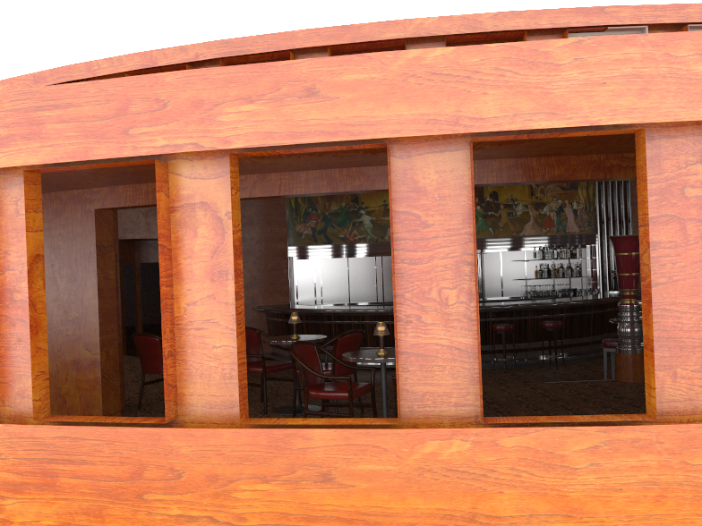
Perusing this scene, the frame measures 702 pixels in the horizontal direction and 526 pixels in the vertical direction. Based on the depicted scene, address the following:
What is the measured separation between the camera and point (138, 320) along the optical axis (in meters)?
16.1

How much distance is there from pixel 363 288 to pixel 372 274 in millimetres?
357

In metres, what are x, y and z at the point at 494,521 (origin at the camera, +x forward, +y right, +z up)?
(3.96, 0.71, -1.28)

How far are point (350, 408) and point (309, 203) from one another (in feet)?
33.7

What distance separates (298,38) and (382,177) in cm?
144

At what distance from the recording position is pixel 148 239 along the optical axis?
15.4 metres

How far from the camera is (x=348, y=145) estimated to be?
4.25 metres

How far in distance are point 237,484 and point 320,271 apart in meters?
12.2

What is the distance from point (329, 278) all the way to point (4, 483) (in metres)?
12.0

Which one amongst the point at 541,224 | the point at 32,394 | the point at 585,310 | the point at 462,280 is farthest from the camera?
the point at 541,224

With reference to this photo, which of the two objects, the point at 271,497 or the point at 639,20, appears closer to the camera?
the point at 271,497

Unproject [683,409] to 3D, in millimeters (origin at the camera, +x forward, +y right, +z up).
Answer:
(4127, 1694, -747)

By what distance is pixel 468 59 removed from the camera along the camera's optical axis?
396cm

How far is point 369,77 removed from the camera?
401 cm

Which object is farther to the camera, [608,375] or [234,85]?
[608,375]

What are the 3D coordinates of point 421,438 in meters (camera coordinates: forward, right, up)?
(3.99, 0.35, -0.88)

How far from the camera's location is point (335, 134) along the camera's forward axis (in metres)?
4.04

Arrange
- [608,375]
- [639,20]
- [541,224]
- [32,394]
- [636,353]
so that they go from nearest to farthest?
1. [32,394]
2. [639,20]
3. [636,353]
4. [608,375]
5. [541,224]

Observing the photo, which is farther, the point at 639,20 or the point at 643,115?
the point at 639,20

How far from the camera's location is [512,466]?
13.0 feet

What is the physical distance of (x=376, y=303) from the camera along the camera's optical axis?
16.2m

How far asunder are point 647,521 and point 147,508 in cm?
256

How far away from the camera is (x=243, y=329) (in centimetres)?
430
